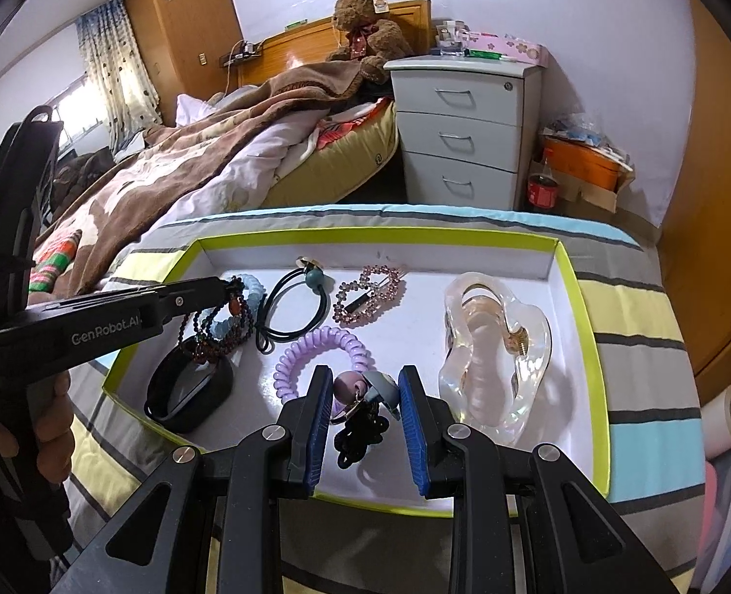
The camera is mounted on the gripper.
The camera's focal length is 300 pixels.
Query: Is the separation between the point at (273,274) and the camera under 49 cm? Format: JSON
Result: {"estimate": true}
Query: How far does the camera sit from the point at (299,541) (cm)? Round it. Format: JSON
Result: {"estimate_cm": 10}
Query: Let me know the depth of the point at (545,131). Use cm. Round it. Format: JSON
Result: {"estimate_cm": 80}
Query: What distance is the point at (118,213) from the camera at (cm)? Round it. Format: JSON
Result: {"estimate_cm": 53}
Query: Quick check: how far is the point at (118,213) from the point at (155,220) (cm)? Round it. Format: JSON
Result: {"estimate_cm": 20}
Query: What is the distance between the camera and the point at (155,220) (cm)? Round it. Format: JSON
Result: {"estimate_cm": 48}
